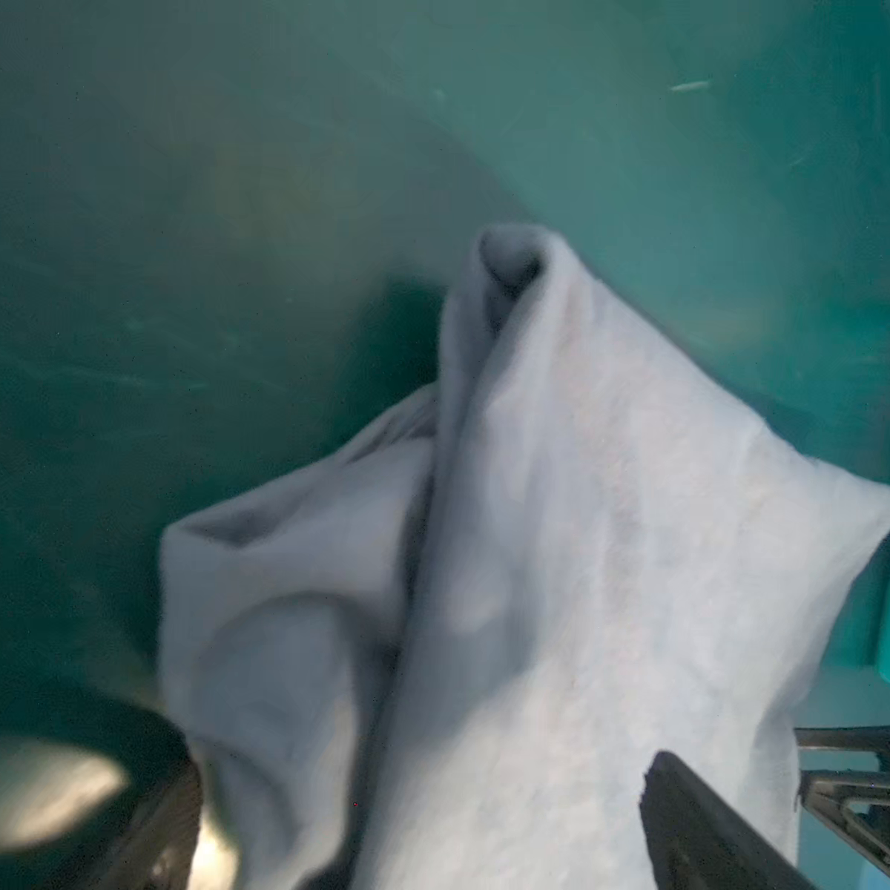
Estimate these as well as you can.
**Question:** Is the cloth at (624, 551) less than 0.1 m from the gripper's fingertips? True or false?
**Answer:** true

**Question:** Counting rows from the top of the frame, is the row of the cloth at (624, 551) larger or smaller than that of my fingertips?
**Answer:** smaller

